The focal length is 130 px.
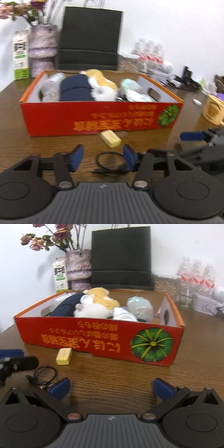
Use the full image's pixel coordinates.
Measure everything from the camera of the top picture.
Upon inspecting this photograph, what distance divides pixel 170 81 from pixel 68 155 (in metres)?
0.740

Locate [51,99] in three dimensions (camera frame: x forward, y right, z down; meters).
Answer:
(0.288, -0.147, -0.030)

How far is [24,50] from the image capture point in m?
0.416

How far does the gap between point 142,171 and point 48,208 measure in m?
0.057

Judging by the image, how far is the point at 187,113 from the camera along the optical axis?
0.388m

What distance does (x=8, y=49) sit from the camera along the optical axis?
44.2cm

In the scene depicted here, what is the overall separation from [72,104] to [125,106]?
0.086m

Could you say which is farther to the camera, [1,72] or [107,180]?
[1,72]

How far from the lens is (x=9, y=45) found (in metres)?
0.434

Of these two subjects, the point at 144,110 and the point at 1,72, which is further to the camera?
the point at 1,72

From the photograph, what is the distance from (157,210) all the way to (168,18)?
0.879m

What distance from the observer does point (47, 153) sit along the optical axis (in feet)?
0.579

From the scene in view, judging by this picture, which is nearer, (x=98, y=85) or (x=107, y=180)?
(x=107, y=180)

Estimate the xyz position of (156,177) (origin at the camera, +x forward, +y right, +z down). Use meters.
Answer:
(0.169, 0.069, 0.098)

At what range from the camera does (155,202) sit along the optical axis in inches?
1.79

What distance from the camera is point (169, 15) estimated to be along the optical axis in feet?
1.849

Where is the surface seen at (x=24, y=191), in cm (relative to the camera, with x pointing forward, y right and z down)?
(4.2, -4.2, 3.8)

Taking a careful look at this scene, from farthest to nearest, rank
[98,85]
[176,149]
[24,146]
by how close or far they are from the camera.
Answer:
[98,85]
[176,149]
[24,146]

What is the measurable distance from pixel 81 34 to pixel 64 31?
2.92 inches

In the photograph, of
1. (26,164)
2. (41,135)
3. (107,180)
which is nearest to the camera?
(26,164)

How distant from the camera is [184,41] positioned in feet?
2.221

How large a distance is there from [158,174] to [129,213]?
15.9 centimetres

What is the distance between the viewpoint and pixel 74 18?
0.407 metres
